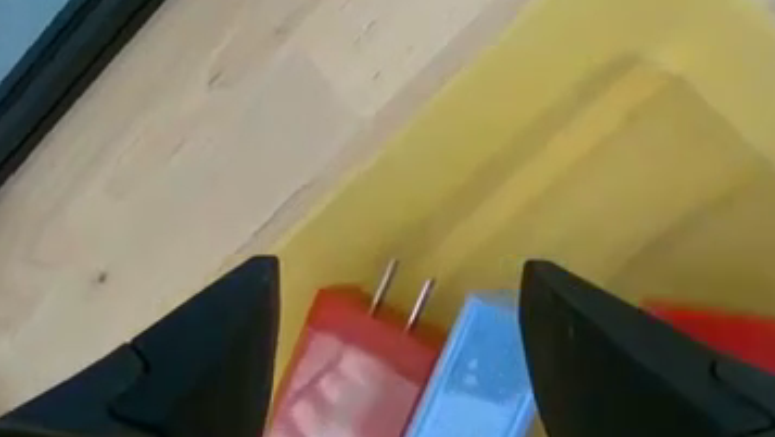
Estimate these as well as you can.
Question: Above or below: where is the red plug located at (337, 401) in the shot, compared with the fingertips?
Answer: Below

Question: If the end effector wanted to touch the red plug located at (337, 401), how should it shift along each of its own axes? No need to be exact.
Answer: Left by 1 centimetre, down by 8 centimetres, forward by 8 centimetres

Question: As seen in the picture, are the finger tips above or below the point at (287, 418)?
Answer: Above

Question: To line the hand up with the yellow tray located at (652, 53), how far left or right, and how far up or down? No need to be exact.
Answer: Right by 9 centimetres, up by 1 centimetre

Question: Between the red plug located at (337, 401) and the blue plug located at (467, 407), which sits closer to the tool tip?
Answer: The blue plug

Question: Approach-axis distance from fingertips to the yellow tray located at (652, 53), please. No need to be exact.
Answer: Approx. 12 centimetres

